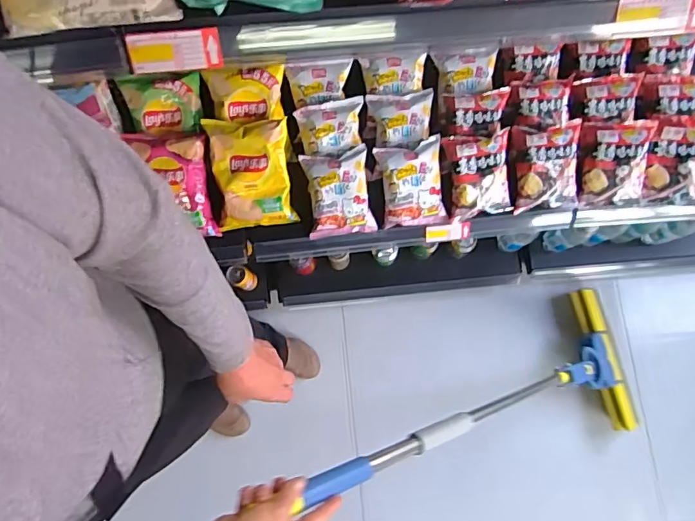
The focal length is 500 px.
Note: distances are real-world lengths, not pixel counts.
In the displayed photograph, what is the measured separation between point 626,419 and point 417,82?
3.141 feet

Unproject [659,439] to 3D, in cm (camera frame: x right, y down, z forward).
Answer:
(90.5, 52.0, 143.9)

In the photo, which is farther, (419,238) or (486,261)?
(486,261)

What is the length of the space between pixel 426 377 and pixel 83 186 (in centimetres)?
117.0

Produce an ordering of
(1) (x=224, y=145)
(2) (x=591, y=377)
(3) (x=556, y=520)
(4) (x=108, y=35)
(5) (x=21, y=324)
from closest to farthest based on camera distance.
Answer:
(5) (x=21, y=324) < (4) (x=108, y=35) < (1) (x=224, y=145) < (2) (x=591, y=377) < (3) (x=556, y=520)

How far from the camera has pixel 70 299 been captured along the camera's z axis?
0.28m

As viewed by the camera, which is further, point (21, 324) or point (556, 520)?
point (556, 520)

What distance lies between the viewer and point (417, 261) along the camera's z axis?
133.0 cm

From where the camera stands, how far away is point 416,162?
0.96m

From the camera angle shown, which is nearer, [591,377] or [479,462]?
[591,377]

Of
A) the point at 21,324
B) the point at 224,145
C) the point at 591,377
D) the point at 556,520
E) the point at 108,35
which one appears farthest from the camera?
the point at 556,520

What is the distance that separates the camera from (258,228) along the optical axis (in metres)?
1.02

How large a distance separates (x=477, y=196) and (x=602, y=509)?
89.8cm

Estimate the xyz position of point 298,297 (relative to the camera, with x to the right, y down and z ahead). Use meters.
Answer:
(-0.129, 0.098, 1.312)

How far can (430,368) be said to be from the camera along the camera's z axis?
1352 millimetres

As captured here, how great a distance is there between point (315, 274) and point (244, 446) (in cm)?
49.4

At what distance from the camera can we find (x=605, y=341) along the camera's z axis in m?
1.28

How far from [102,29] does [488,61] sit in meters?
0.74

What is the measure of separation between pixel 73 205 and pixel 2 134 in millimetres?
61

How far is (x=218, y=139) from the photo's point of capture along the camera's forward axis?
3.112 ft

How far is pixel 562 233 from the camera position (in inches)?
47.38

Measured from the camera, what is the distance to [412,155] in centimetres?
95.7

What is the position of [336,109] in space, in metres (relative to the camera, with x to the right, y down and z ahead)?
(-0.021, -0.297, 0.973)
